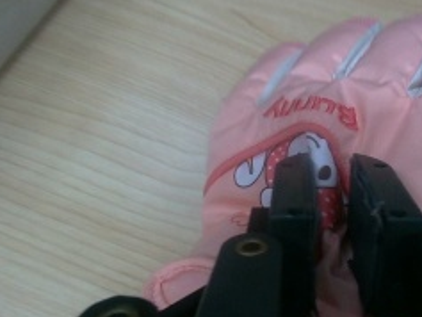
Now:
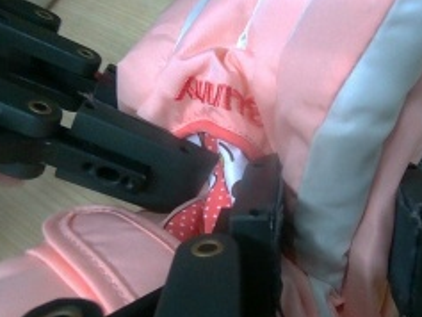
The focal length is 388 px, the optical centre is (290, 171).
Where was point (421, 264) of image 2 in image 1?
on the gripper
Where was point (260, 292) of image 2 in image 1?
moved
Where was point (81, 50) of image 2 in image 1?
moved
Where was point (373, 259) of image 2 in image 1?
out of view
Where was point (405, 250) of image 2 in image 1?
on the gripper
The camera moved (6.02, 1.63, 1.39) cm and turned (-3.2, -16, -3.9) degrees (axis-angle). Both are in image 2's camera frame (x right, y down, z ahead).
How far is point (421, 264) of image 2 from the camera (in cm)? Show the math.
Match in image 1: it moves with the camera, so can't triangulate
Estimated depth ≈ 7.6 cm
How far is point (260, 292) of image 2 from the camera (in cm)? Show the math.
Match in image 1: it moved, so can't triangulate
Estimated depth ≈ 7.4 cm
